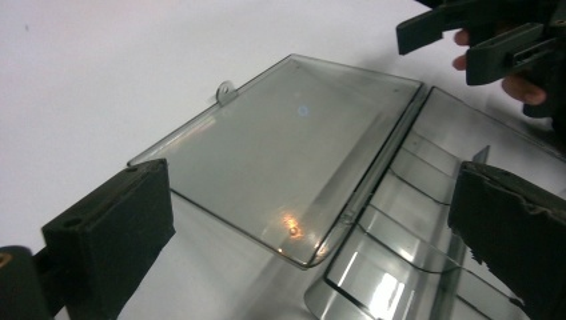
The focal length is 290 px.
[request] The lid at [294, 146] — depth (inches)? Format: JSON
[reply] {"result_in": 8.5}
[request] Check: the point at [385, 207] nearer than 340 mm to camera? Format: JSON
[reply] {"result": true}
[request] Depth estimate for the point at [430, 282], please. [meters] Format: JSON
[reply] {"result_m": 0.171}
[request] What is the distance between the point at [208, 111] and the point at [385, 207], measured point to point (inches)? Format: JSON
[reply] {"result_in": 5.7}
